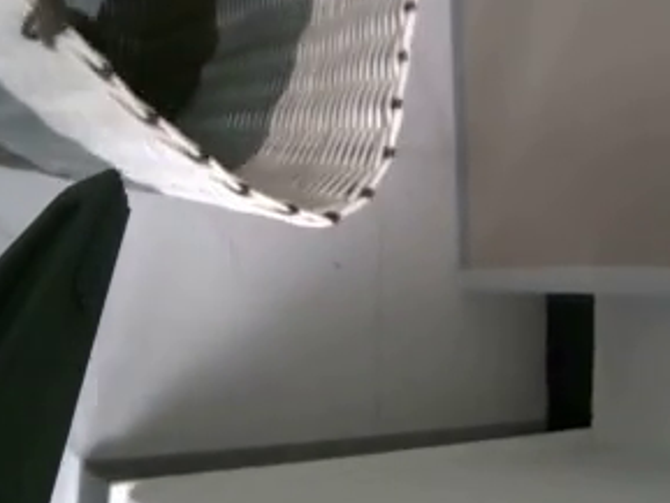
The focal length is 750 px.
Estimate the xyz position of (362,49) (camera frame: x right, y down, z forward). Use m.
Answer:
(0.021, -0.148, 0.541)

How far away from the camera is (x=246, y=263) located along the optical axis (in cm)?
94.0

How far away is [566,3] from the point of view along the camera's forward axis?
1.024m

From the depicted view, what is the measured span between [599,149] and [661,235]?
0.466 ft

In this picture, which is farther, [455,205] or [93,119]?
[455,205]

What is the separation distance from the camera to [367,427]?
1.041m

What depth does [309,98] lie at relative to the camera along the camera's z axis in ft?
1.907

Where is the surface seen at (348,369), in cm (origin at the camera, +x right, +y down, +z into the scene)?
(2.0, 15.9, 102.7)

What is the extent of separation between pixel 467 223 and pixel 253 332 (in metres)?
0.393

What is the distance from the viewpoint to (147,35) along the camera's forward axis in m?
0.775

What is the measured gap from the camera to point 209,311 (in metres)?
0.909

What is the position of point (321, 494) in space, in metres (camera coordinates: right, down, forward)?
(-0.013, 0.241, 0.757)

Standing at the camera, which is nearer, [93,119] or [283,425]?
[93,119]

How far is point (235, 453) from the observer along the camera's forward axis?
91.9 centimetres

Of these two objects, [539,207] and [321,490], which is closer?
[321,490]

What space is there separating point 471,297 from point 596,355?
22.4 cm

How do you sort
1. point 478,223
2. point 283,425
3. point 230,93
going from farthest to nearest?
1. point 478,223
2. point 283,425
3. point 230,93

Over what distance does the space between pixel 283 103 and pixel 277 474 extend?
1.363 feet

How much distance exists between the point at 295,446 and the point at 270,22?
0.549 metres

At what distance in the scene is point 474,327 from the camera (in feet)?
3.849

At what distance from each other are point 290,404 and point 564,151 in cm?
50.5

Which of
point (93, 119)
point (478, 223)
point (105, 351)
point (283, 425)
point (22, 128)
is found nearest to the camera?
point (93, 119)

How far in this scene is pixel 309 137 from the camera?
56.2 cm
